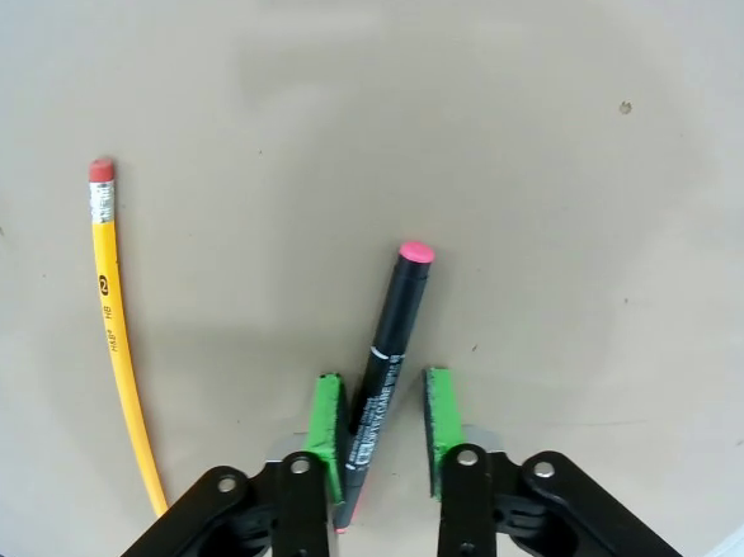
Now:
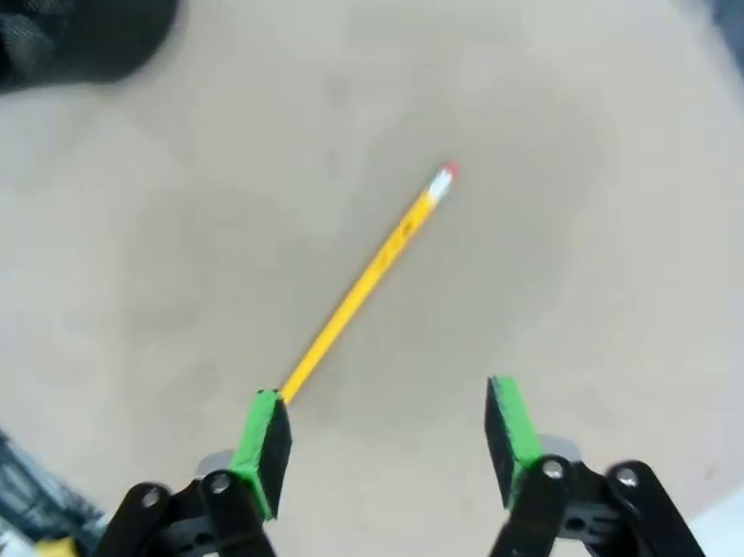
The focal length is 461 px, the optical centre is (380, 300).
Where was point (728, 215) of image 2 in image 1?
[697, 9]
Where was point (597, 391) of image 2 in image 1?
[581, 402]
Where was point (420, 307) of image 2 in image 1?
[214, 384]
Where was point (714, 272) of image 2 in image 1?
[721, 130]
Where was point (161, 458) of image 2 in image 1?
out of view
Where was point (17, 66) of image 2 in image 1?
out of view
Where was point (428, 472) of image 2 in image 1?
[388, 549]
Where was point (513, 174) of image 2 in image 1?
[201, 137]
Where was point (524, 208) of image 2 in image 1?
[254, 180]
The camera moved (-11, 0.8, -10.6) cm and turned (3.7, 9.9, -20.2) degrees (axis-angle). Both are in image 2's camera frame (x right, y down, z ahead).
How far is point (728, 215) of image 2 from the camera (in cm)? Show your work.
Match in image 1: (697, 9)
Lens distortion: too large to triangulate
Depth by eye ≈ 20.8 cm
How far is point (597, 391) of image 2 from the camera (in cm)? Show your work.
Match in image 1: (581, 402)
Lens distortion: too large to triangulate
Depth by eye ≈ 26.7 cm
